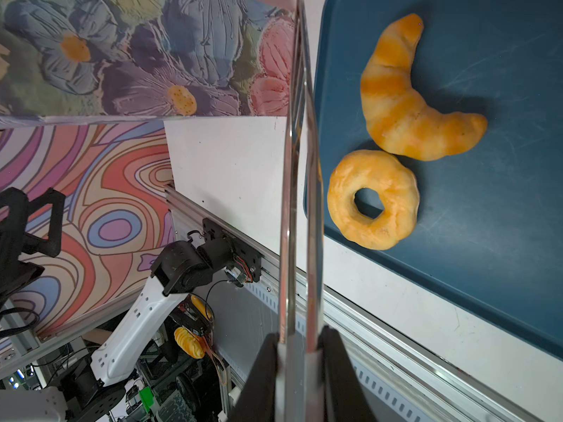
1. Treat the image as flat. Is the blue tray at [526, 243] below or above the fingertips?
In the image, the blue tray at [526, 243] is above the fingertips.
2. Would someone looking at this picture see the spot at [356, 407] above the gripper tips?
No.
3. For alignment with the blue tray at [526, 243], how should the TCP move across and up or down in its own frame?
The in-plane displacement from the gripper axis to the blue tray at [526, 243] amounts to 19.4 cm to the right and 2.6 cm down.
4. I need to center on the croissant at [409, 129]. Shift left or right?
That's right.
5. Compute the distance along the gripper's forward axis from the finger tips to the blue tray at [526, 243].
Roughly 10.8 cm ahead of the tips.
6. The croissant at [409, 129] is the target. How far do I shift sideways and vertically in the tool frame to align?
To line the gripper up with the croissant at [409, 129] in its own frame, it should move 9.2 cm to the right and 5.6 cm up.
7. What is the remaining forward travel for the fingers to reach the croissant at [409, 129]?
About 14.7 cm along the axis.
